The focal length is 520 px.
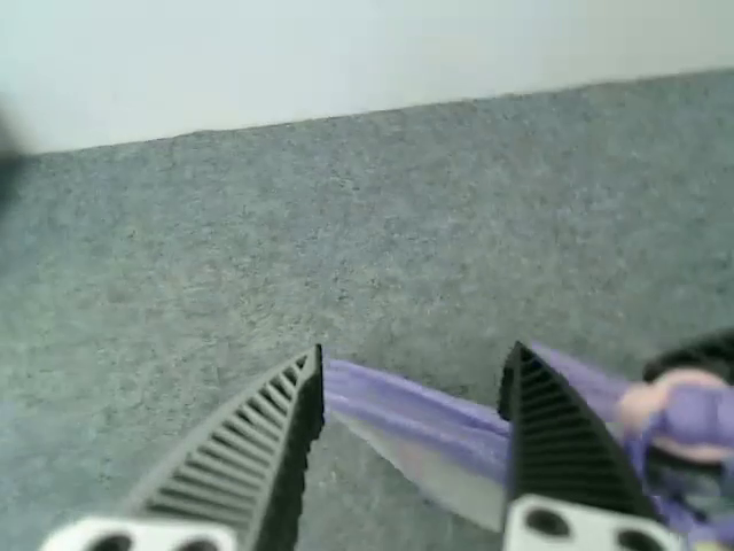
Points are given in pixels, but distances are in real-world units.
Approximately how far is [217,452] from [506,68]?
0.509m

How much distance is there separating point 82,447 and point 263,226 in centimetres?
20.7

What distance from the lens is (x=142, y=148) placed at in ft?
1.630

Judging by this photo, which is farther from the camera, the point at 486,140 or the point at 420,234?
the point at 486,140

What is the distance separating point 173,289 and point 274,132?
7.66 inches

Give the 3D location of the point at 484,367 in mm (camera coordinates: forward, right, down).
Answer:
(361, 83, 64)

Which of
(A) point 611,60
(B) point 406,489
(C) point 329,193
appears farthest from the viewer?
(A) point 611,60

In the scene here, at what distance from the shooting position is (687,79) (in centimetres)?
54.3

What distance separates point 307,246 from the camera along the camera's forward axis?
42.6 centimetres

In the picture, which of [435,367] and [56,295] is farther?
[56,295]

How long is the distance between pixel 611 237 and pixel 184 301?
345 millimetres

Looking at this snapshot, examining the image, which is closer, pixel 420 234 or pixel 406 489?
pixel 406 489

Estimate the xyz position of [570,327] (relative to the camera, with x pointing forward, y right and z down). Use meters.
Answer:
(0.379, 0.149, 0.038)

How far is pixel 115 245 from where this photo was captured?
429 mm

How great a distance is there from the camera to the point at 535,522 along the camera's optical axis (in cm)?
7.6

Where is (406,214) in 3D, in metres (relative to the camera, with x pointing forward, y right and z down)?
(0.445, 0.035, -0.053)

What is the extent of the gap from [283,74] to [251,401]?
434 mm

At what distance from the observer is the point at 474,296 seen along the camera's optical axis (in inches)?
15.58

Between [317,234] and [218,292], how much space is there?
9.3 centimetres

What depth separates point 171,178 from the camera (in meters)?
0.473

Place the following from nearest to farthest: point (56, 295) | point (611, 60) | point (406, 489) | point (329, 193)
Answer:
point (406, 489)
point (56, 295)
point (329, 193)
point (611, 60)

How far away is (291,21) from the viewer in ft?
1.449

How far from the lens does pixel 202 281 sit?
1.334 ft
